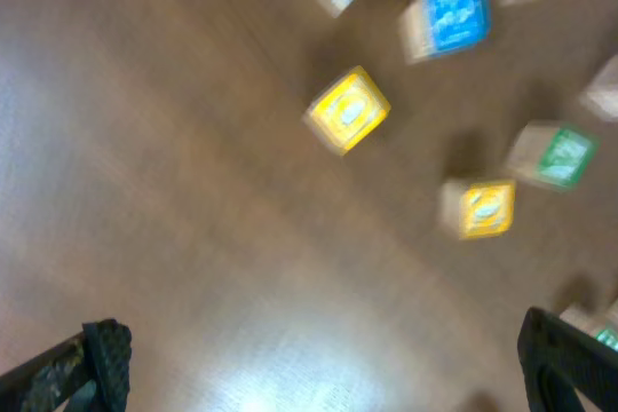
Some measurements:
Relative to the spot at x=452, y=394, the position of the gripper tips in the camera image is higher.
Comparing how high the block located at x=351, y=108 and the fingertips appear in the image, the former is higher.
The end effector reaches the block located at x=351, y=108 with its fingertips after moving 2.1 centimeters right, 3.1 centimeters up and 13.5 centimeters forward.
